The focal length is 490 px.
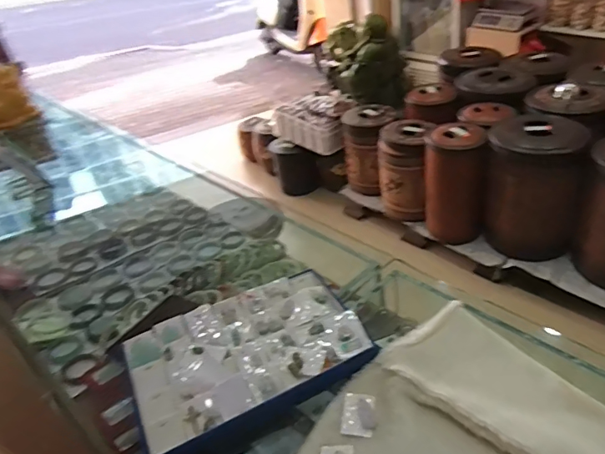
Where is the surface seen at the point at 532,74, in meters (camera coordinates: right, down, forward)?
(1.192, -0.789, 2.365)

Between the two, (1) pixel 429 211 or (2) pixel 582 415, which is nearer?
(2) pixel 582 415

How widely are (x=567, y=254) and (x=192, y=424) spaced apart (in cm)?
177.3

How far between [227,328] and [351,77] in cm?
209.5

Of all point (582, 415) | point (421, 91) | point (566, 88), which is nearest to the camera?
point (582, 415)

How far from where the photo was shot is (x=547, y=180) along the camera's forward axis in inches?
72.01

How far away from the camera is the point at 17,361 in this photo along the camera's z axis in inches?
84.74

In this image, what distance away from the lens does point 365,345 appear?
0.780 metres

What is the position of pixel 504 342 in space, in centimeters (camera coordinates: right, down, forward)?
(32.1, 18.4, 74.1)

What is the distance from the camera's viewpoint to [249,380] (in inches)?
29.79

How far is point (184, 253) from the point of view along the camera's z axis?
129.0 centimetres

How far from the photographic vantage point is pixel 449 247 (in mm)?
2228

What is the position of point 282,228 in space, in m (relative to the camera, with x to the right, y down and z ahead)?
(-0.064, 0.003, 1.780)

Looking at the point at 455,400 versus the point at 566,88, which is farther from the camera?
the point at 566,88

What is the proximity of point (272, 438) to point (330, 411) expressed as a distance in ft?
0.441

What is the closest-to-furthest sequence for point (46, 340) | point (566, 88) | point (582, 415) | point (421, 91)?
point (582, 415) → point (46, 340) → point (566, 88) → point (421, 91)

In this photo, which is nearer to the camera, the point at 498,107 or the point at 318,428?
the point at 318,428

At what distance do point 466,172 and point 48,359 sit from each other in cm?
164.1

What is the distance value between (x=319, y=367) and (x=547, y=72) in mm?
2265

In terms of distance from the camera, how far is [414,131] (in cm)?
219.7

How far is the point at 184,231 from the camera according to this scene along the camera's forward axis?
1.379 m

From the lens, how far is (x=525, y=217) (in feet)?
6.390

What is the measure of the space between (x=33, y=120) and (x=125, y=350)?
140.4 cm
